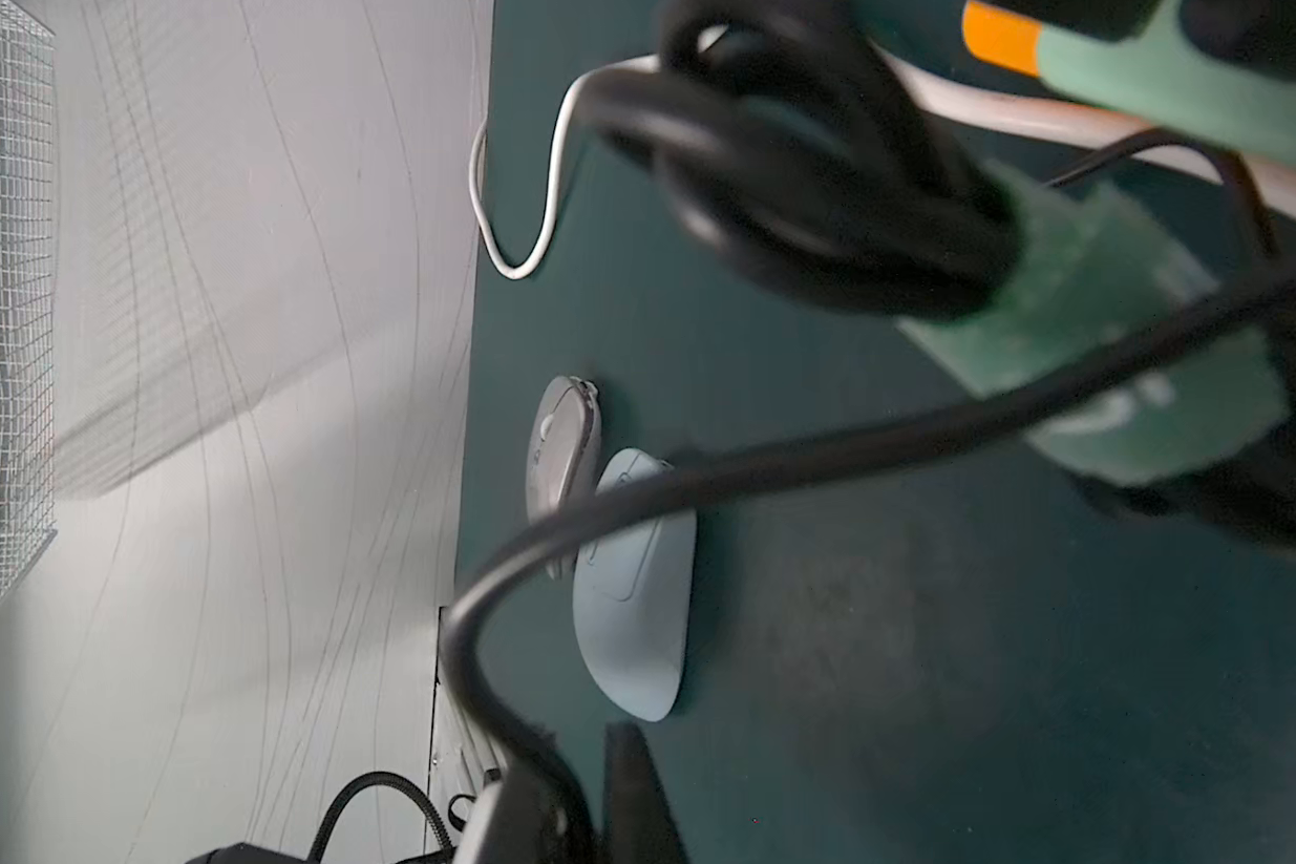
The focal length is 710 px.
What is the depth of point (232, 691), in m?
0.66
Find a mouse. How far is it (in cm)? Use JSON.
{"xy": [634, 570], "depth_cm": 27.7}
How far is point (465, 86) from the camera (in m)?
0.65
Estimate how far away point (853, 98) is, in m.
0.05
